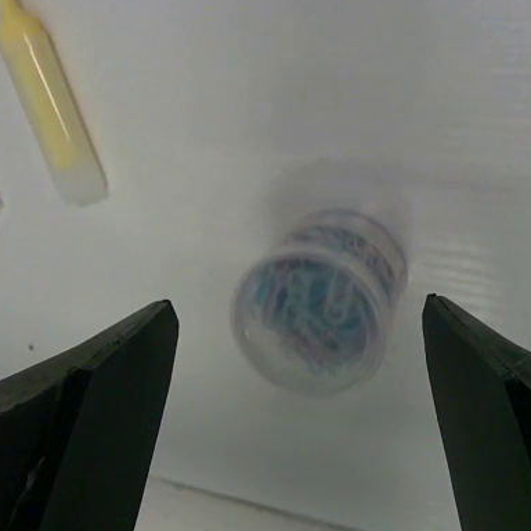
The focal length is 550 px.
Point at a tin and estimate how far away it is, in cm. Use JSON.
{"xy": [318, 299], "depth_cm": 20.2}
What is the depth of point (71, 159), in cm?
25.4
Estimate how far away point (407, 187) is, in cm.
22.3
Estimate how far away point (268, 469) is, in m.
0.291
